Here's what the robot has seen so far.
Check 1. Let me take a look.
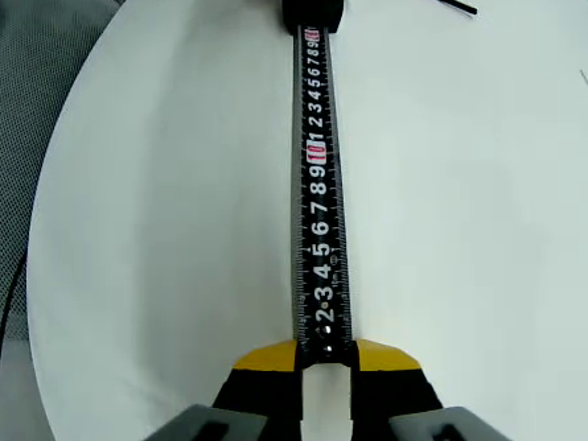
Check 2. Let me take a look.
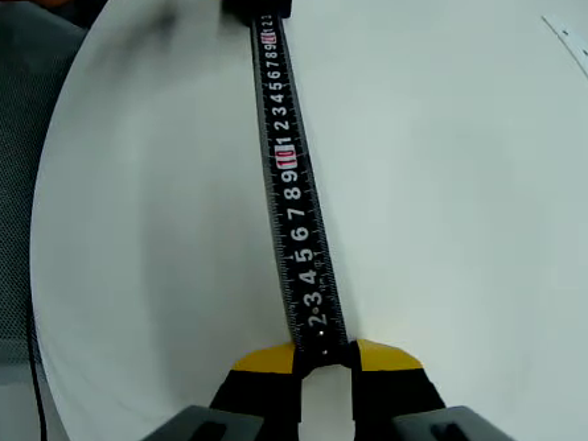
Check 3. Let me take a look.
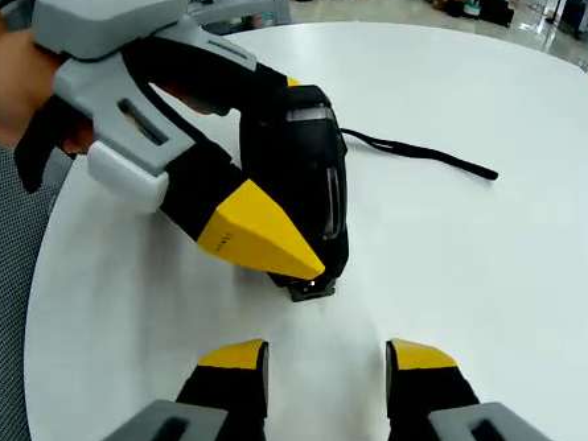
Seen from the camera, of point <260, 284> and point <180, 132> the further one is point <260, 284>.
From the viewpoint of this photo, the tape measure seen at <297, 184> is 4 in away.
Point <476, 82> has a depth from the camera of 11 in.
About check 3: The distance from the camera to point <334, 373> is 5 in.
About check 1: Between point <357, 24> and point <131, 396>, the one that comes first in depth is point <131, 396>.
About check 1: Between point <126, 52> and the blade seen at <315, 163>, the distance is 9 in.
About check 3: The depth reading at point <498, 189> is 7 in.
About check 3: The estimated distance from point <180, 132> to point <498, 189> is 9 in.
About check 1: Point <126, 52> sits 8 in from the camera.
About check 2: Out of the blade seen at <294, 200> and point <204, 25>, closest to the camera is the blade seen at <294, 200>.
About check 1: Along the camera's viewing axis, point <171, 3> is 9 in out.
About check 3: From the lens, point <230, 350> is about 4 in away.
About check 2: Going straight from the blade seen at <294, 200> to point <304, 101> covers 3 in.
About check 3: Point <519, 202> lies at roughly 7 in from the camera.
